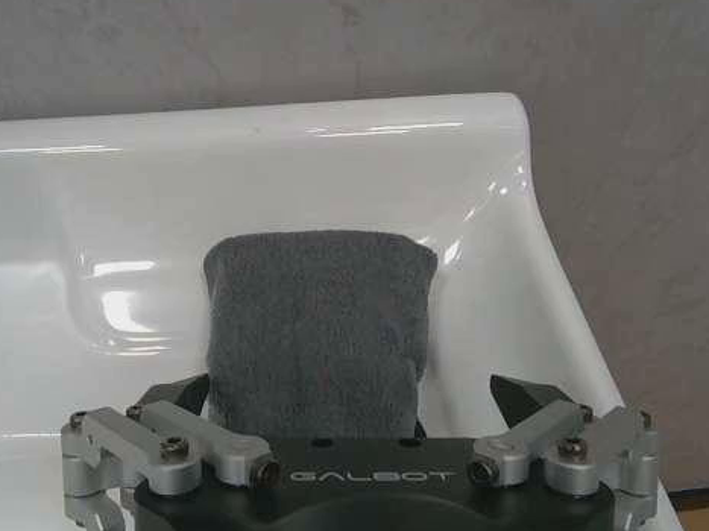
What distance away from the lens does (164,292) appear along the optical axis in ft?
0.935

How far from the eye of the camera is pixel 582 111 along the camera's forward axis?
12.52 inches

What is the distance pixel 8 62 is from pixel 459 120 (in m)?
0.198

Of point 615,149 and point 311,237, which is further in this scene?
point 615,149

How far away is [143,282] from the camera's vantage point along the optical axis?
0.284m

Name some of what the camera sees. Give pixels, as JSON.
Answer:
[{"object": "towel", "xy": [321, 331]}]

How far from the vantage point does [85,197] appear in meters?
0.265

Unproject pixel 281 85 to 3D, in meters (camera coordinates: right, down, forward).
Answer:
(-0.034, -0.084, 0.273)

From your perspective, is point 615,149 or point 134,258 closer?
point 134,258

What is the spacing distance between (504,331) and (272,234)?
4.53 inches

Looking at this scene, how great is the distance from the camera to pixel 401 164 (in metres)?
0.276

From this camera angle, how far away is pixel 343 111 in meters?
0.270

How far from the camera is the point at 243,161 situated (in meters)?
0.266

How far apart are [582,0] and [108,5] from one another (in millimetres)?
204

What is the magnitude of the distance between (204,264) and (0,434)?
0.115 meters

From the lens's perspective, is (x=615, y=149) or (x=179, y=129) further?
(x=615, y=149)

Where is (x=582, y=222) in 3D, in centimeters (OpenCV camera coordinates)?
(14.8, -2.8, 39.2)

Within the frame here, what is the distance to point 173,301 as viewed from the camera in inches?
11.20
